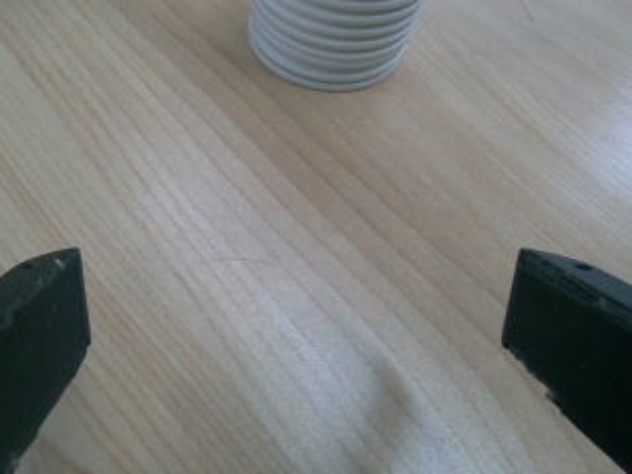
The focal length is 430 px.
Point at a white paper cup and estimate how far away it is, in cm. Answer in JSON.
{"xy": [330, 44], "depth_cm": 16.6}
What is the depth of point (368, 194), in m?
0.16
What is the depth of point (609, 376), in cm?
6.6
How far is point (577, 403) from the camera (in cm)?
7.3
